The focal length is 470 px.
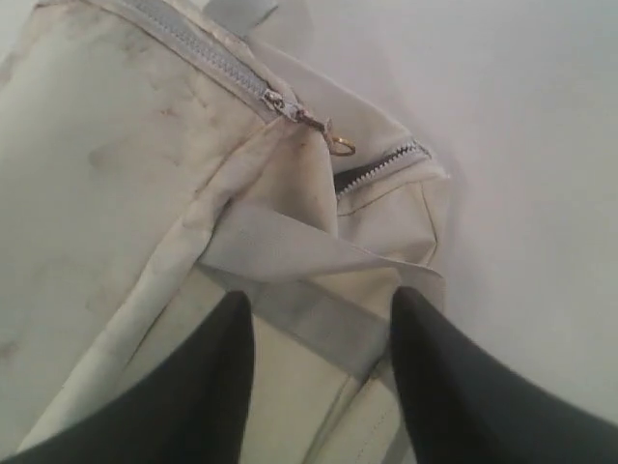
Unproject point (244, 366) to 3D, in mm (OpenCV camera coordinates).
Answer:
(-15, 36, 110)

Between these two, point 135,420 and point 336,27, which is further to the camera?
point 336,27

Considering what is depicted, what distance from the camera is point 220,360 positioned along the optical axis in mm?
89

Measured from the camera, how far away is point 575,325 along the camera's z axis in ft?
0.903

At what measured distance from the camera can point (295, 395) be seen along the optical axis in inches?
11.38

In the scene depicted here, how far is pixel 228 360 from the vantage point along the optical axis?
94 mm

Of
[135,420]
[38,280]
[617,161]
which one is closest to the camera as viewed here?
[135,420]

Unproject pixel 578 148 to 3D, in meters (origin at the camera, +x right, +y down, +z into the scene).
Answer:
(0.177, -0.041, 0.315)

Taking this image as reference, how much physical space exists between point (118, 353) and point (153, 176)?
0.292ft

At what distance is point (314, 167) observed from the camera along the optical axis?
10.80 inches

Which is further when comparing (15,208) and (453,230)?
(453,230)

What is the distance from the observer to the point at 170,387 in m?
0.078

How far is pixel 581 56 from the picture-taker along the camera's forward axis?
1.117 ft

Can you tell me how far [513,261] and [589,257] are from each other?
0.139ft

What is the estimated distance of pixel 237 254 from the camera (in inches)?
9.91

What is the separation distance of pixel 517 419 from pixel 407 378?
0.041 meters

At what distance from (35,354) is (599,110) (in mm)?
358
